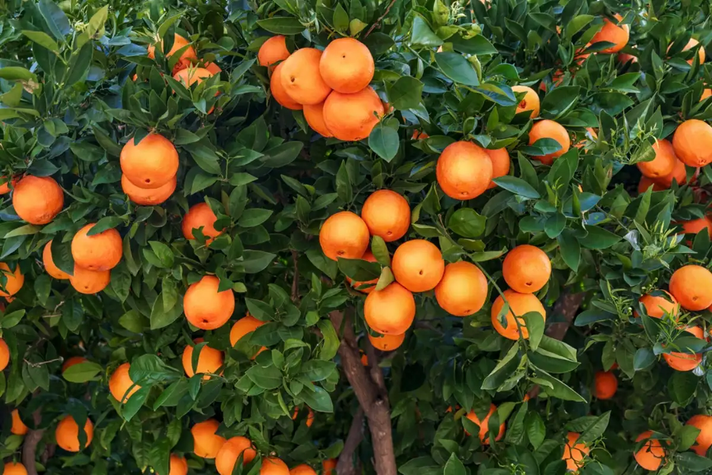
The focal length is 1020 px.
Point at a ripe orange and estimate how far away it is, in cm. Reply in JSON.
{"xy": [464, 170], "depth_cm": 131.6}
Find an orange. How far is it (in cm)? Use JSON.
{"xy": [352, 114], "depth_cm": 130.2}
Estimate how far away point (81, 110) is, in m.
1.445
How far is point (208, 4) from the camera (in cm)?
151.5
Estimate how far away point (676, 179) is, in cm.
166.5
